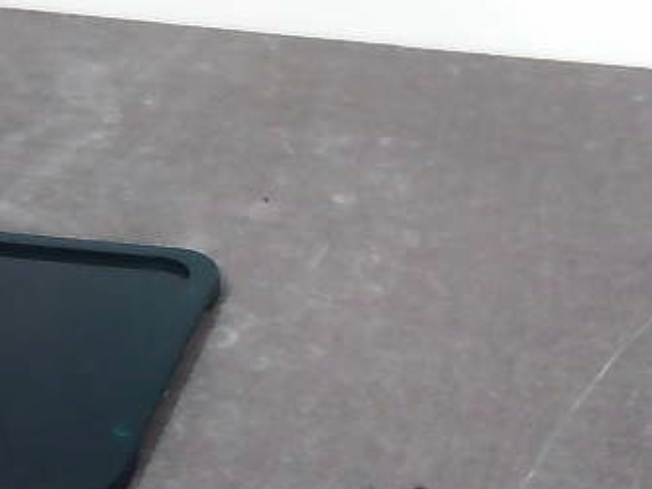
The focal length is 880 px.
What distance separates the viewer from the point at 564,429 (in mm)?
313

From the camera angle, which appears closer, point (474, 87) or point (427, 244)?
point (427, 244)

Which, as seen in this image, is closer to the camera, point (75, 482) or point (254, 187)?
point (75, 482)

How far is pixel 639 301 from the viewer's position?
1.283 ft

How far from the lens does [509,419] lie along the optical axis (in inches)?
12.50

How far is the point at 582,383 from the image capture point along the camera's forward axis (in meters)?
0.337

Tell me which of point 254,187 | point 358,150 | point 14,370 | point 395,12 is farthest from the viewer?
point 395,12

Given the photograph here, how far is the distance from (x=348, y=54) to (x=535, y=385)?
0.408 m

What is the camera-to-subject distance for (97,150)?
511 mm

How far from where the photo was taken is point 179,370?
1.105ft

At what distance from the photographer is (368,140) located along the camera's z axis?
0.543 metres

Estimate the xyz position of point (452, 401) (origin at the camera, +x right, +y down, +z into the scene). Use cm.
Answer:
(4.7, 5.9, 32.5)

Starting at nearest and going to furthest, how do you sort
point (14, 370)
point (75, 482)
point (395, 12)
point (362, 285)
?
point (75, 482) < point (14, 370) < point (362, 285) < point (395, 12)

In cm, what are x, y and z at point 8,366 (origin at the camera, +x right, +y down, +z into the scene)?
(-11.5, 4.5, 33.2)

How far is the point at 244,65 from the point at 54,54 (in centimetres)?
13.2

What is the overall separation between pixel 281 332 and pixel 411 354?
0.176 feet

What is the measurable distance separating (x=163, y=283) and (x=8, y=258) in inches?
2.79

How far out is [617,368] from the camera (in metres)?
0.346

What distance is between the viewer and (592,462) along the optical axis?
298 millimetres

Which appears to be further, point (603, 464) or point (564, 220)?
point (564, 220)

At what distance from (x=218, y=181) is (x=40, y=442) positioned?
21.6 centimetres

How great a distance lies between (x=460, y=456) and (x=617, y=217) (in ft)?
0.712

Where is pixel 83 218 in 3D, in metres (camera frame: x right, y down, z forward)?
(-0.117, -0.012, 0.440)
